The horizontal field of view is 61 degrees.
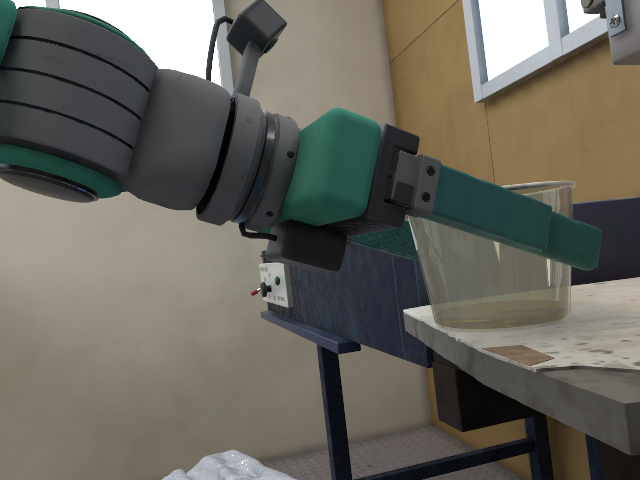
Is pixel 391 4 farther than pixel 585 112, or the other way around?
pixel 391 4

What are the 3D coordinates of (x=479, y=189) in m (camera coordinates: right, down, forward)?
(0.079, -0.025, 0.269)

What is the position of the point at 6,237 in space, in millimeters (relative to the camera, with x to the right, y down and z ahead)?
(-1011, -8, 1741)

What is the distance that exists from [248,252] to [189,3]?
0.920 m

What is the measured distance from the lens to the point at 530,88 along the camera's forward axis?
137.9cm

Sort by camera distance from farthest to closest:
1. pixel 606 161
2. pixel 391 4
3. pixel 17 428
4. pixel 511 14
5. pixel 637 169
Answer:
1. pixel 391 4
2. pixel 17 428
3. pixel 511 14
4. pixel 606 161
5. pixel 637 169

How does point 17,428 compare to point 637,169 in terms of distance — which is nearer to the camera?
point 637,169

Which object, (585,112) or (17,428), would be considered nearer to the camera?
(585,112)

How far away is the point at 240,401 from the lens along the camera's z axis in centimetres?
191.7

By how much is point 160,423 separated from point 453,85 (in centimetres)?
148.5

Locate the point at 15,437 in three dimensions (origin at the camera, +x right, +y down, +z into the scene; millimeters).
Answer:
(-968, 628, 1715)

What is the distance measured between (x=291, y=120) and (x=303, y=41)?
1.907m

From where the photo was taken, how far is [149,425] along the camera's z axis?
1829mm

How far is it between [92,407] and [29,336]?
1.011 ft

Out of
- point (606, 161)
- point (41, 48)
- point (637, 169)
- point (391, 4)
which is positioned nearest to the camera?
point (41, 48)

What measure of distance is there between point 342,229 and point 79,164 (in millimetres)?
131

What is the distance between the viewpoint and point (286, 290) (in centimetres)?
98.9

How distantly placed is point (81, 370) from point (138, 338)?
20.2 cm

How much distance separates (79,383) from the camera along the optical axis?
1.776 metres

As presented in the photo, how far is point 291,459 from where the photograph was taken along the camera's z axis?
1.927 meters

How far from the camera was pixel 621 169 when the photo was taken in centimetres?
113.6

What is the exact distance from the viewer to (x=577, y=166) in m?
1.253

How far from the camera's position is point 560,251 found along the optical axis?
0.962ft
